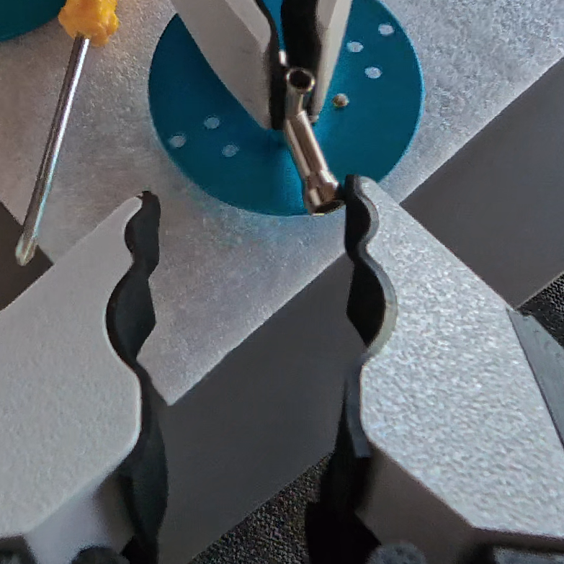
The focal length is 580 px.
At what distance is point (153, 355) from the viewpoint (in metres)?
0.157

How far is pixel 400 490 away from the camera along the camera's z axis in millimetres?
71

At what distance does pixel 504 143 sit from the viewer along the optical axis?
194mm

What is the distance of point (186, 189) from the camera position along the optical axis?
0.171 metres

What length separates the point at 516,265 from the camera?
0.183m

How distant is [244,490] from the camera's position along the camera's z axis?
0.153m

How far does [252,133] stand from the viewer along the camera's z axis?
0.161 m
